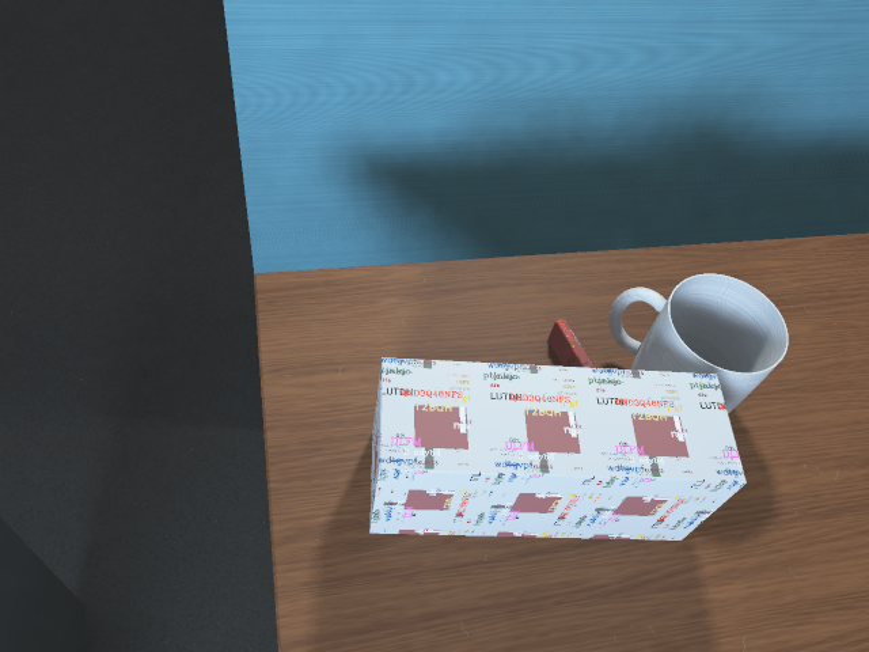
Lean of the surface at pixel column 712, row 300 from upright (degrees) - 1 degree
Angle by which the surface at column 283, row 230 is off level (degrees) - 90 degrees
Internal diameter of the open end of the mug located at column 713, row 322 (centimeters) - 8.2 cm
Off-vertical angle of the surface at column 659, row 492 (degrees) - 0 degrees
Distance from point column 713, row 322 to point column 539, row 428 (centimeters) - 21.3 cm
